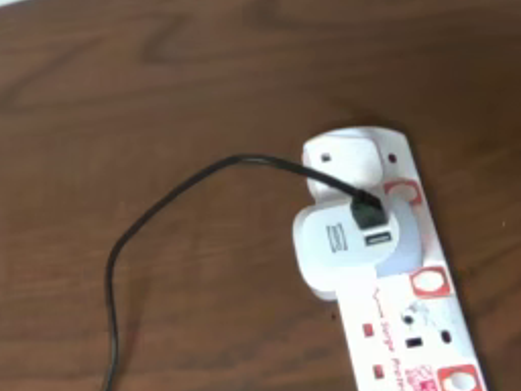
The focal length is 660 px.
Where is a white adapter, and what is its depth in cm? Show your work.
Position in the image: (375, 267)
Endpoints: (341, 324), (452, 289)
Apparent size = √((452 − 341)² + (324 − 289)²) = 116 px
Real size ≈ 6.4 cm
Depth = focal length × real size ÷ apparent size = 660 × 6.4 ÷ 116 = 36.4 cm
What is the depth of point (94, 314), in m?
0.441
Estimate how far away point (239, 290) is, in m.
0.422
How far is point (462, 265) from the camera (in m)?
0.393
